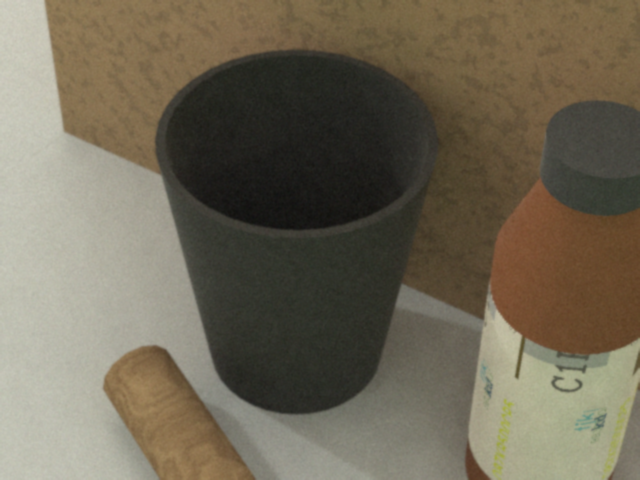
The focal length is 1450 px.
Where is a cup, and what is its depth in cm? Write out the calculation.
Pixel: (296, 173)
Endpoints: (271, 51), (363, 389)
Apparent span = √((363 - 271)² + (389 - 51)²) = 350 px
Physical span ≈ 11.7 cm
Distance from the camera = focal length × physical span / apparent span = 1450 × 11.7 / 350 = 48.5 cm
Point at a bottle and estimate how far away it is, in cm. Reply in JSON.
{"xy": [564, 309], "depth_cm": 38.2}
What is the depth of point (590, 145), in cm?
36.6
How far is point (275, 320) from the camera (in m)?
0.439
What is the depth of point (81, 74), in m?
0.551
